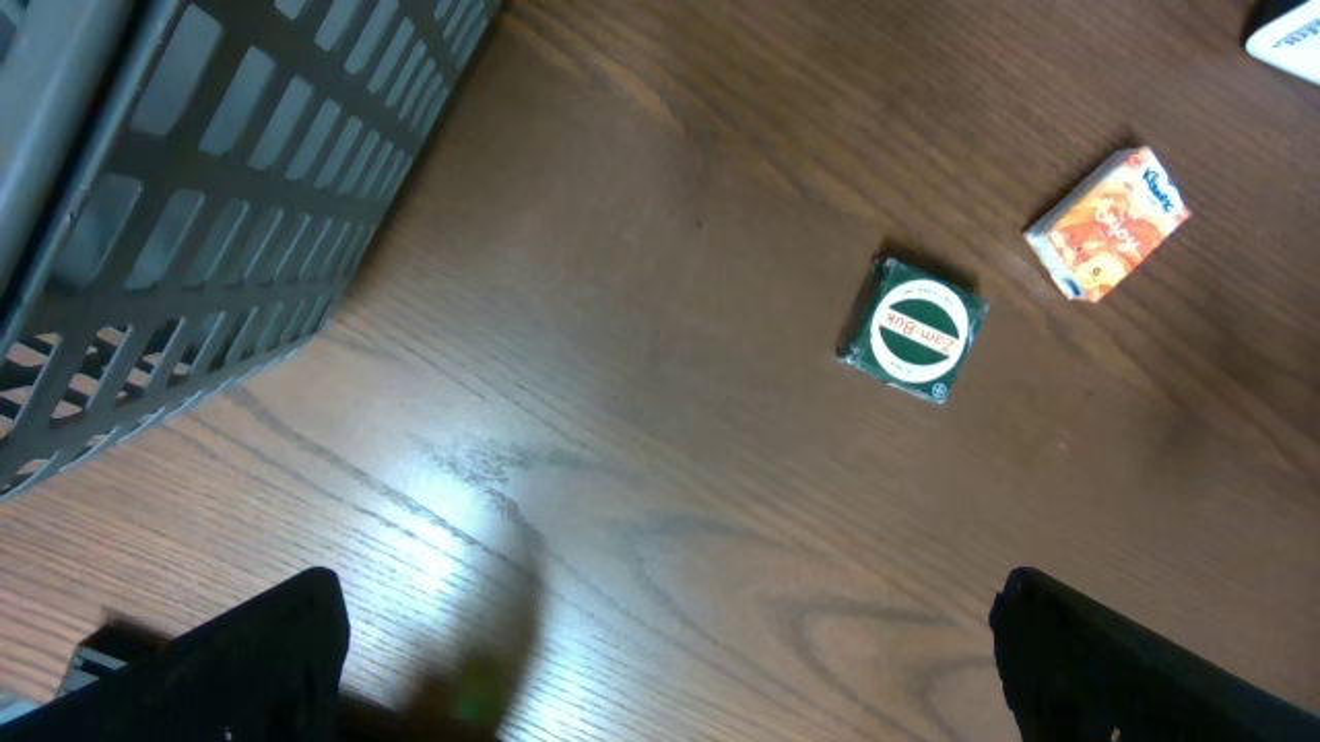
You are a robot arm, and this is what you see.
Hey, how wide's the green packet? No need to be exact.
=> About 6 cm.
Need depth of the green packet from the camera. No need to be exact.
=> About 36 cm.
